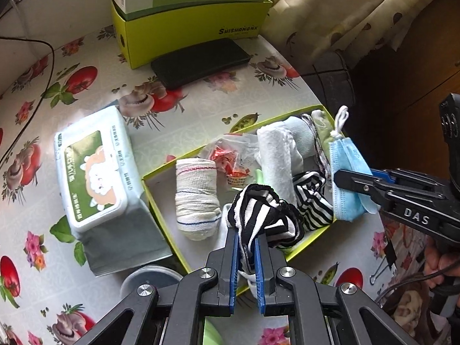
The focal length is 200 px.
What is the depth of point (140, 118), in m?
0.23
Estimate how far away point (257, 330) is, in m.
0.21
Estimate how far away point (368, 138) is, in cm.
85.1
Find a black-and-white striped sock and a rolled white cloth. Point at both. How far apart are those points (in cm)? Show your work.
Black-and-white striped sock: at (261, 215), depth: about 11.9 cm
Rolled white cloth: at (198, 197), depth: about 18.5 cm
Gap across the image: about 5.4 cm
Depth gap = 18.5 - 11.9 = 6.6 cm
Distance = sqrt(gap across the image^2 + depth gap^2) = sqrt(5.4^2 + 6.6^2) = 8.5 cm
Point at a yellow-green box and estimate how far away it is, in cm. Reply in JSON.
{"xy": [193, 21], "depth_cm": 23.2}
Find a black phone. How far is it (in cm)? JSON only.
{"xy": [199, 61], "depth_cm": 27.6}
